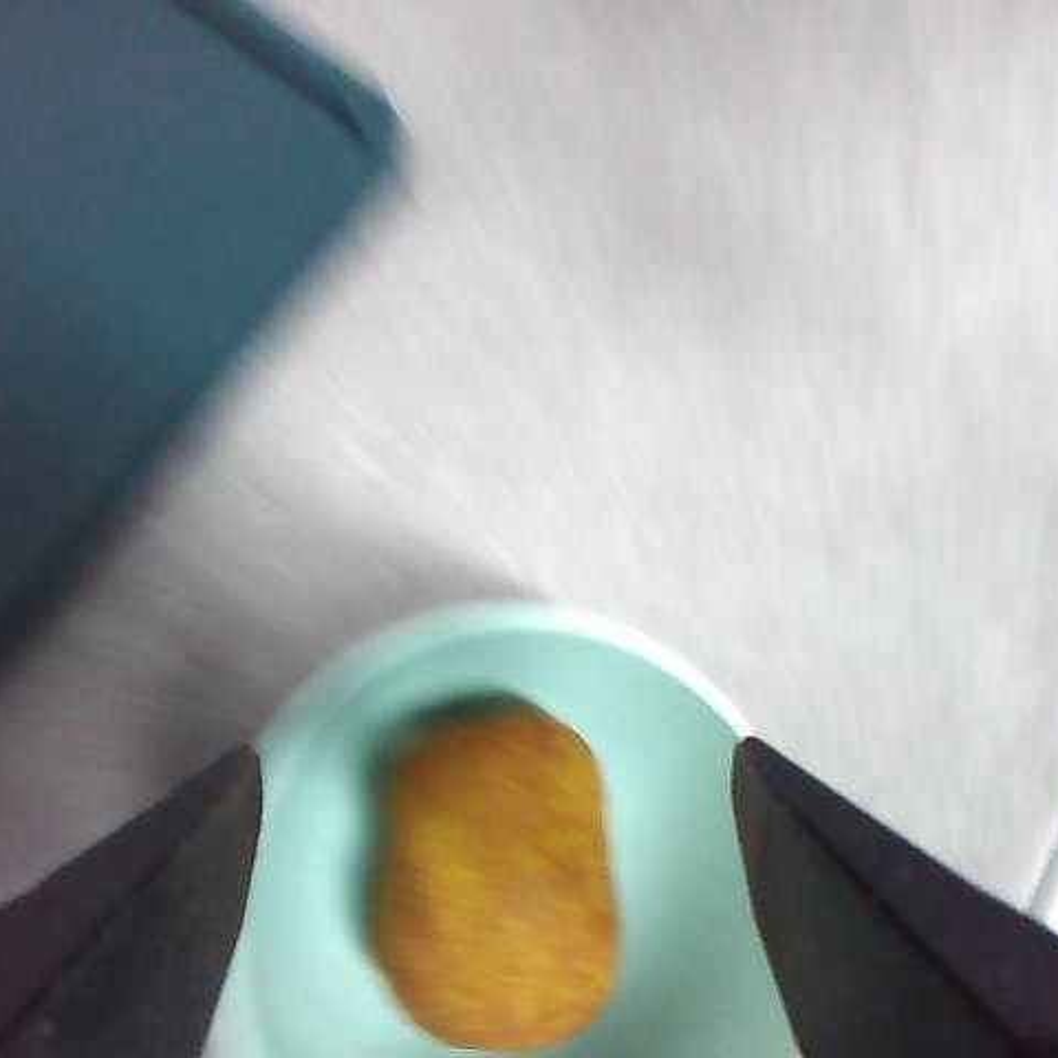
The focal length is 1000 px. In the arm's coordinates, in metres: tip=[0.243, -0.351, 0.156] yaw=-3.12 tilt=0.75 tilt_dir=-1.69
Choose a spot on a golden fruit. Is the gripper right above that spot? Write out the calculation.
Golden fruit: pixel (497, 871)
Going straight down, the gripper lands at: (453, 834)
Gap right in the picture ~ 0.009 m
Gap up in the picture ~ -0.007 m
Picture right, in the arm's axes = (cos(yaw), sin(yaw)) = (cos(-3.12), sin(-3.12)) = (-1.000, -0.022)
Picture up, in the arm's axes = (-sin(yaw), cos(yaw)) = (0.022, -1.000)
Move = gap right * picture right + gap up * picture up = 0.009 * (-1.000, -0.022) + (-0.007) * (0.022, -1.000) = (-0.009, 0.007) m
Goal = tip + move = (0.243, -0.351) + (-0.009, 0.007) = (0.234, -0.344) m
Distance to move = sqrt((-0.009)**2 + 0.007**2) = 0.011 m
Lined up (within 0.02 m)? 0.011 < 0.02, so yes
